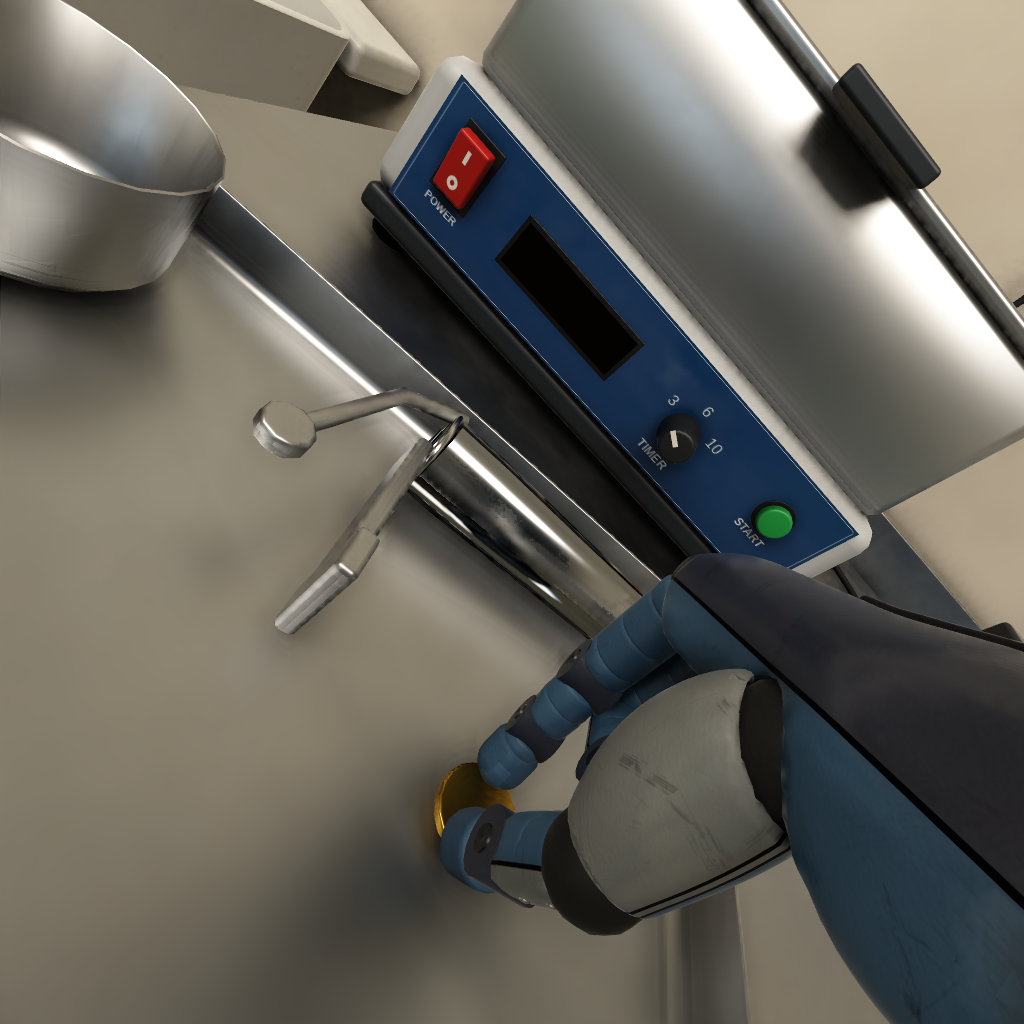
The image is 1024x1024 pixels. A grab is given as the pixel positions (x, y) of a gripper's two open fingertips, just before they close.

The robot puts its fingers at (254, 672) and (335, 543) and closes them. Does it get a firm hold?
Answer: Yes

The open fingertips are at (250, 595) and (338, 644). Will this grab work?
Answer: Yes

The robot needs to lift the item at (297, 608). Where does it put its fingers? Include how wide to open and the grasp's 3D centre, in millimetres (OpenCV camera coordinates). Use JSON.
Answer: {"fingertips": [[258, 575], [349, 629]], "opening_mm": 26, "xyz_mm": [-51, 23, 138]}

